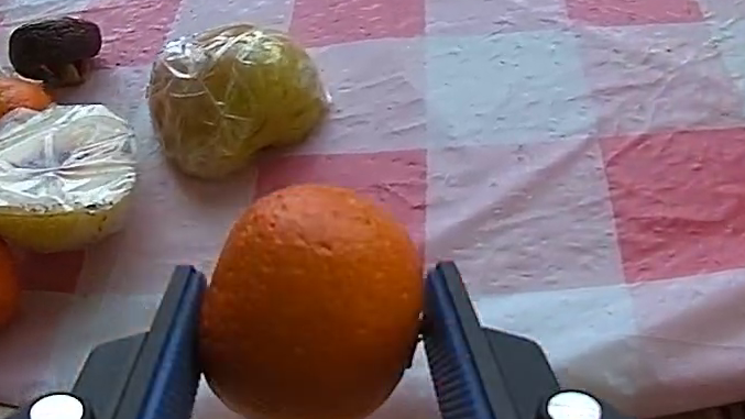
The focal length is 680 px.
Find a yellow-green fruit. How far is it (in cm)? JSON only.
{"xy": [232, 91], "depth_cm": 22.0}
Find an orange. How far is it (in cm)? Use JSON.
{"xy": [318, 285], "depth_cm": 10.0}
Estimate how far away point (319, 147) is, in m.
0.23
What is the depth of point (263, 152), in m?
0.24
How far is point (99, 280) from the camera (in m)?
0.21
